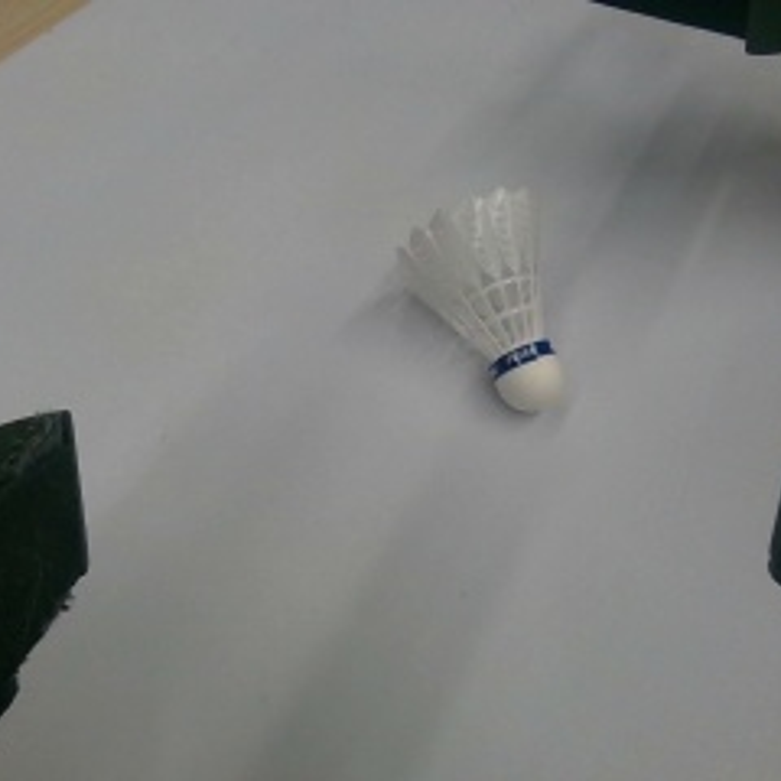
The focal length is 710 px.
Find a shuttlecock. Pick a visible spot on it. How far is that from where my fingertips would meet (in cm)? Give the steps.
Where the fingertips would meet: pixel (424, 437), depth ≈ 11.4 cm
Shuttlecock: pixel (496, 310), depth ≈ 26.8 cm
Ahead = object depth - fingertip depth = 26.8 - 11.4 = 15.4 cm
Right of the fingertips ≈ 4.0 cm
Down from the fingertips ≈ -3.8 cm
Straight-line distance = √(ahead² + right² + down²) = √(15.4² + 4.0² + (-3.8)²) = 16.4 cm
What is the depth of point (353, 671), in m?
0.227
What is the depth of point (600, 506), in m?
0.258
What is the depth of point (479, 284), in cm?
26.8
